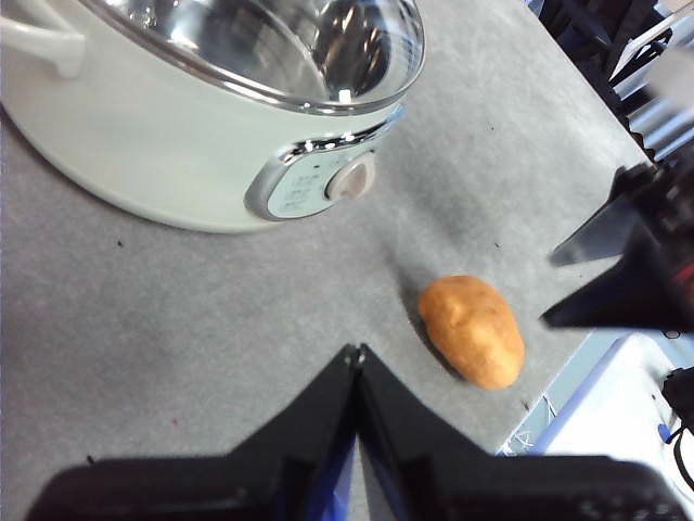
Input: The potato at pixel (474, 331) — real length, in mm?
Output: 95 mm
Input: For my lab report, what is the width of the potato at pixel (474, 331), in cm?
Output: 6.5 cm
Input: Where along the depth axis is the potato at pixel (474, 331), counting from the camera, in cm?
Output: 36.0 cm
